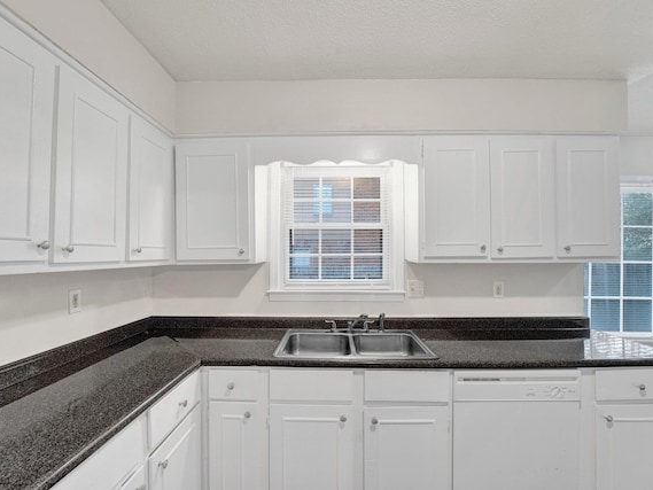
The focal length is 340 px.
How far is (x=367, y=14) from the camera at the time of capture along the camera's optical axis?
5.12 ft

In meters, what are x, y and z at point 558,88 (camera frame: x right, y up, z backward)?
(1.44, 0.97, -2.10)

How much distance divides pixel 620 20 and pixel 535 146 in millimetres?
649

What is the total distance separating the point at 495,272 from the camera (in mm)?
2279

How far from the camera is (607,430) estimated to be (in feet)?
5.54

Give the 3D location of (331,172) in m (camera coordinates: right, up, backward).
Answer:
(0.03, 0.52, -2.42)

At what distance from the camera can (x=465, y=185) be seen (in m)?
2.01

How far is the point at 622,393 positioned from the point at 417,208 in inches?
54.9

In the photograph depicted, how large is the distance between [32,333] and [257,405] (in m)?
1.02

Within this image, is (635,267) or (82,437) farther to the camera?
(635,267)

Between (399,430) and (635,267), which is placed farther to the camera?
(635,267)

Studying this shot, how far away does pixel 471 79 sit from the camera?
2.10 meters

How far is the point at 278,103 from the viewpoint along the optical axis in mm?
2120

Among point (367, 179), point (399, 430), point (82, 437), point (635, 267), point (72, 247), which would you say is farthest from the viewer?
point (635, 267)

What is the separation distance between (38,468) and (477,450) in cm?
175

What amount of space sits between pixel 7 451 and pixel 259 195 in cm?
168

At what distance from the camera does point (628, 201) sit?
3105 mm

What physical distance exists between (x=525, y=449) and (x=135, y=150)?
2.43 metres

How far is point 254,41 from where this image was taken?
5.81 ft

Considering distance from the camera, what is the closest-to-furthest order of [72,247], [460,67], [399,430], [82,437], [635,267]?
[82,437], [72,247], [399,430], [460,67], [635,267]

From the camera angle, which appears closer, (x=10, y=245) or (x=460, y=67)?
(x=10, y=245)

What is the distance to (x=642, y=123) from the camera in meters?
2.78

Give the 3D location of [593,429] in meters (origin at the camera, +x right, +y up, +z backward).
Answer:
(1.34, -0.93, -1.70)
